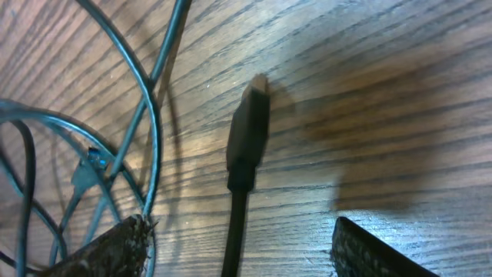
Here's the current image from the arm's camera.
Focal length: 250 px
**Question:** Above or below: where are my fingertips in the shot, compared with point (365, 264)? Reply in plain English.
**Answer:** The fingertips appear above point (365, 264) in the shot.

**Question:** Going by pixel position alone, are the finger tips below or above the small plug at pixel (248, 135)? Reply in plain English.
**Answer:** The finger tips appear below the small plug at pixel (248, 135) in the image.

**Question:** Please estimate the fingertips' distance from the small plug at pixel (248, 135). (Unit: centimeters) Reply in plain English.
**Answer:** Around 3.8 cm, I'd say.

